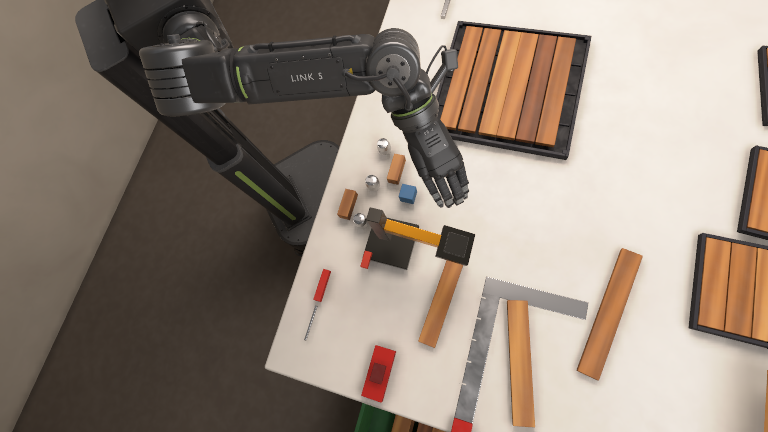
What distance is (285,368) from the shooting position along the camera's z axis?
49.70 inches

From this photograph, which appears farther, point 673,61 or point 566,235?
point 673,61

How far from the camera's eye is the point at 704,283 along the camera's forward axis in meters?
1.120

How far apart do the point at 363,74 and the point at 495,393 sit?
0.955m

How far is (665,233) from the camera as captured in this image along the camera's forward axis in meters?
1.199

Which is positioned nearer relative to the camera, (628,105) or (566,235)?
(566,235)

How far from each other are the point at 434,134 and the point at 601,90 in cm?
103.7

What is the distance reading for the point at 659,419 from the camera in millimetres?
1070

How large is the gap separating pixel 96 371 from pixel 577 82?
8.252 ft

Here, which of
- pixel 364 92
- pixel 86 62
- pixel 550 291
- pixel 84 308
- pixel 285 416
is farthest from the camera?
pixel 84 308

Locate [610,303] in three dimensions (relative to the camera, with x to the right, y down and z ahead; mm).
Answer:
(608, 235, 1154)

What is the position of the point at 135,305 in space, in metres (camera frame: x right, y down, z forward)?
(-1.291, 0.465, 2.233)

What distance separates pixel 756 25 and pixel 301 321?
5.505 ft

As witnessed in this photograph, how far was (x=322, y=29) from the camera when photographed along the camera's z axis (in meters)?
2.576

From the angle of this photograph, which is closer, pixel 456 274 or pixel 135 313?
pixel 456 274

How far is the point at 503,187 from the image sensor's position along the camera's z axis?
131.7cm

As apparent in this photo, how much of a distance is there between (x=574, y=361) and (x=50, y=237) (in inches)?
93.02

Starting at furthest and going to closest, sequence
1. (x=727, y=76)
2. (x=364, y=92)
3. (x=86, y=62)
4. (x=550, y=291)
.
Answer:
(x=86, y=62) > (x=727, y=76) > (x=550, y=291) > (x=364, y=92)

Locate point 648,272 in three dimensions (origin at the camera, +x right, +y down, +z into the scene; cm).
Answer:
(72.4, 15.5, 117.6)

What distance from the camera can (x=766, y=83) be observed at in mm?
1253

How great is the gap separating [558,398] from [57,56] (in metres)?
2.422

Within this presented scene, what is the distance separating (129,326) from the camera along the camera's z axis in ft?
7.229

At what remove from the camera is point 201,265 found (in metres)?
2.239
